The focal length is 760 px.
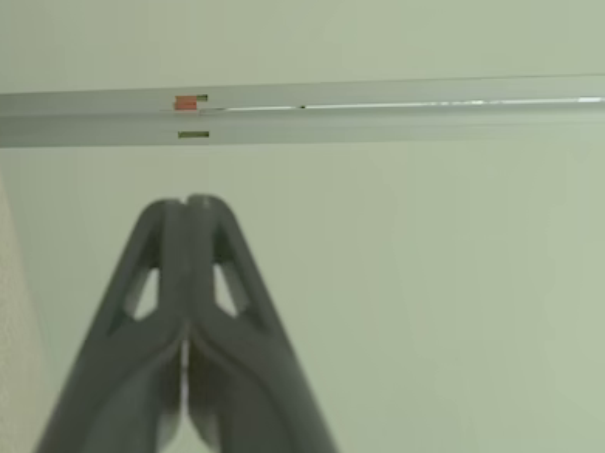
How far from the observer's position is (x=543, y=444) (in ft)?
3.653

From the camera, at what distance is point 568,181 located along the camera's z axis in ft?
2.898

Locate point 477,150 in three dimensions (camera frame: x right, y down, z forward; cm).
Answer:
(18.3, -8.3, 85.2)

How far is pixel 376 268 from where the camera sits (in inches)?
36.89

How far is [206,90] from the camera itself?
790mm

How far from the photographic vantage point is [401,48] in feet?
2.570

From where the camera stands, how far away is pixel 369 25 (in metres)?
0.766

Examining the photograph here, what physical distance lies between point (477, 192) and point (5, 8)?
0.546 meters

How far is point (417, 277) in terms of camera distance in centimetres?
94.8

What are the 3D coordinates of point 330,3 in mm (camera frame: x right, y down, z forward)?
(27, -220, 748)

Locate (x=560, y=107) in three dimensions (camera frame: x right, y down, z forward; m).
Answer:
(0.260, -0.124, 0.827)

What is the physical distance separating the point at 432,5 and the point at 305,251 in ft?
1.041

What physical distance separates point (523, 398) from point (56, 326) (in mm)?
616

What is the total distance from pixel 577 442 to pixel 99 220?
71.6 centimetres

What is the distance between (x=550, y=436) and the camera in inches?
43.47

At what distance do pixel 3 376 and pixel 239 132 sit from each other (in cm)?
42.4

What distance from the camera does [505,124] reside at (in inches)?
32.79
